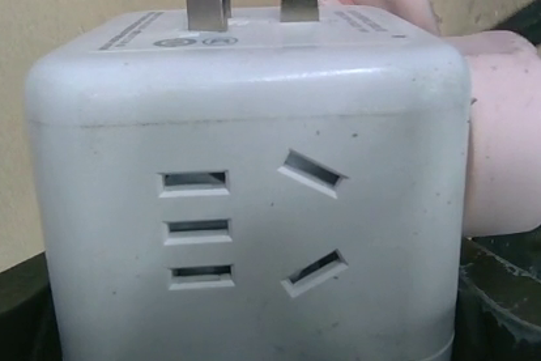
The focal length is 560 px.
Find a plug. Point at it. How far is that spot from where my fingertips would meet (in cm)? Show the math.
Where the fingertips would meet: pixel (274, 199), depth ≈ 14.8 cm
Plug: pixel (248, 134), depth ≈ 6.6 cm
Forward = object depth − fingertip depth = 6.6 − 14.8 = -8.2 cm
Right of the fingertips ≈ 0.1 cm
Down from the fingertips ≈ -2.1 cm
Straight-line distance = √(forward² + right² + down²) = √((-8.2)² + 0.1² + (-2.1)²) = 8.5 cm
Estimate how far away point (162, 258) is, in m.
0.068
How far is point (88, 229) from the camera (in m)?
0.067
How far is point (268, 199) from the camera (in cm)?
6.8
